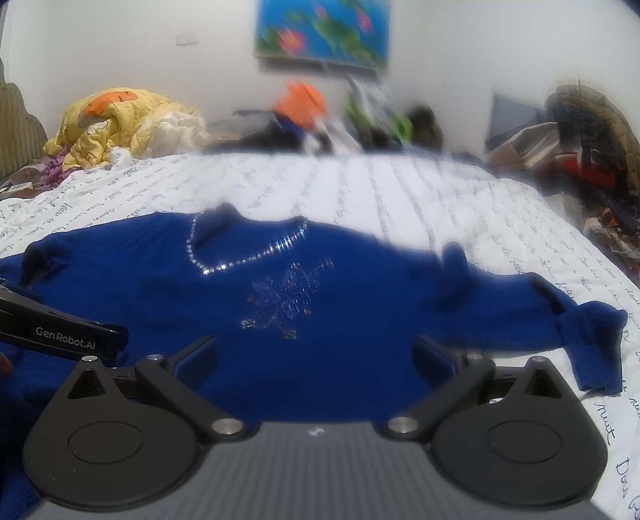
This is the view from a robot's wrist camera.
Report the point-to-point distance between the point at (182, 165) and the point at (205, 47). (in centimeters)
173.6 centimetres.
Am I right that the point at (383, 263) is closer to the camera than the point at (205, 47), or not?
Yep.
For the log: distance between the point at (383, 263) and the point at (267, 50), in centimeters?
230.9 centimetres.
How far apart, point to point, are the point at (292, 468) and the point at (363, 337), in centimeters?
18.8 centimetres.
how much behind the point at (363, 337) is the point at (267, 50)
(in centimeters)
161.5 centimetres.
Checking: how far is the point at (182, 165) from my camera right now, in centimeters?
68.0 centimetres.
